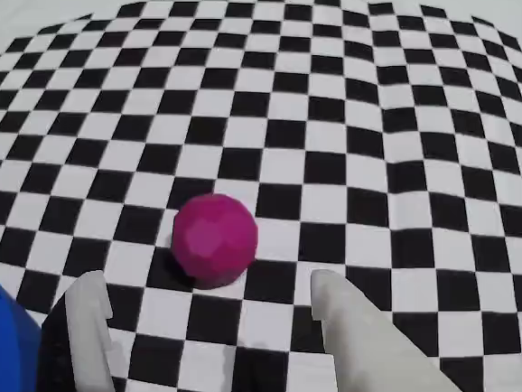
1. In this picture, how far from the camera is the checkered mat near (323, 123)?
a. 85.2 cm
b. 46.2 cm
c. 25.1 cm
c
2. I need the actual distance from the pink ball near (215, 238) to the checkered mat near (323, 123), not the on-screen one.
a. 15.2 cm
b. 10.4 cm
b
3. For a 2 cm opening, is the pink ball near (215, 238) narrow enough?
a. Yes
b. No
b
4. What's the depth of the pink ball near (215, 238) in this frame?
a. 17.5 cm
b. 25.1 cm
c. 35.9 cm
a
